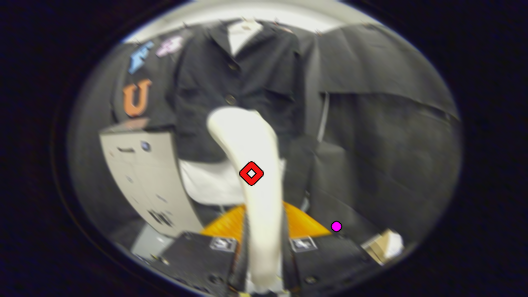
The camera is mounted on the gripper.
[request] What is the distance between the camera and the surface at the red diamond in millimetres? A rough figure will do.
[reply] 113 millimetres
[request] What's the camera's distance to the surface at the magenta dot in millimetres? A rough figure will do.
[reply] 738 millimetres
